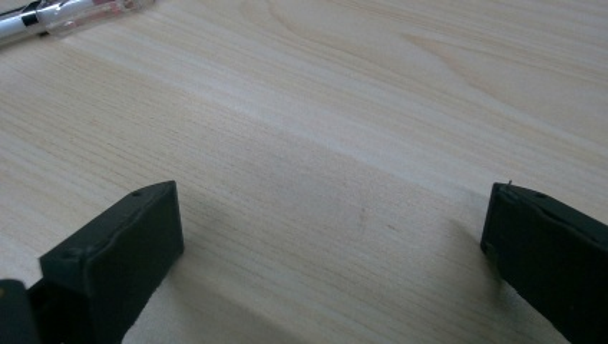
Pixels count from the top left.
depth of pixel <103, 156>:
113 millimeters
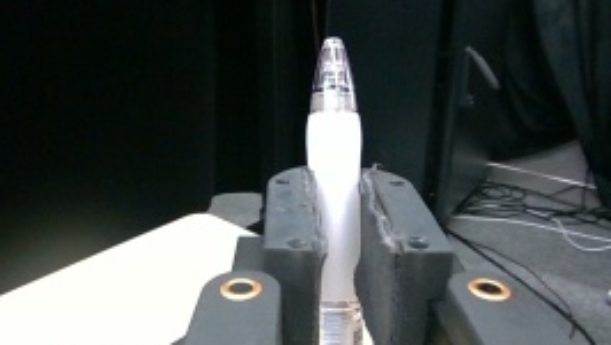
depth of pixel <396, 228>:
81 millimeters
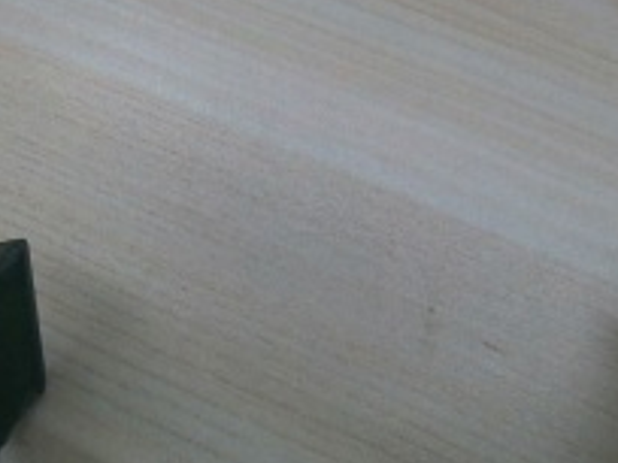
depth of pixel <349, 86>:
121 millimeters
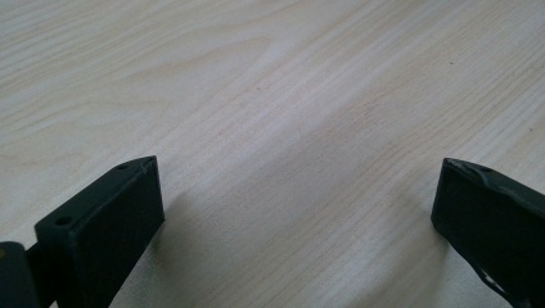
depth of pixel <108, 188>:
65 millimeters
